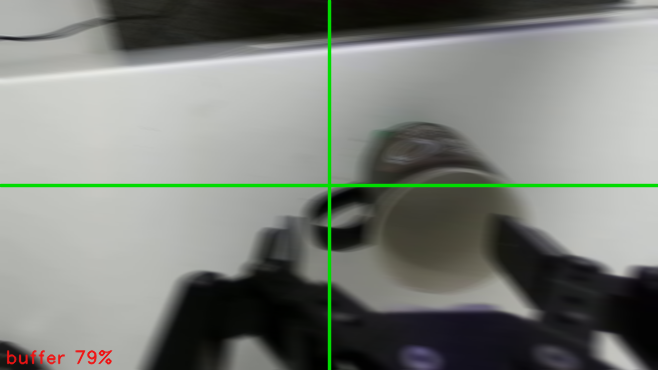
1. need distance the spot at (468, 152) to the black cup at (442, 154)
21 millimeters
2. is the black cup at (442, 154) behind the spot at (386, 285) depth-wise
no
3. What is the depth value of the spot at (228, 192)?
351 millimeters
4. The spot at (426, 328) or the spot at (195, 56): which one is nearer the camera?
the spot at (426, 328)
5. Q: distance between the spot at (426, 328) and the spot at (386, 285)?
323 millimeters
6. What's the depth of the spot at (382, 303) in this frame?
400 millimeters
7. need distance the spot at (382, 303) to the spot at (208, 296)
333 millimeters
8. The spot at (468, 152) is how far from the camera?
212 millimeters
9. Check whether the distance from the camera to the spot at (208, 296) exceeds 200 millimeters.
no
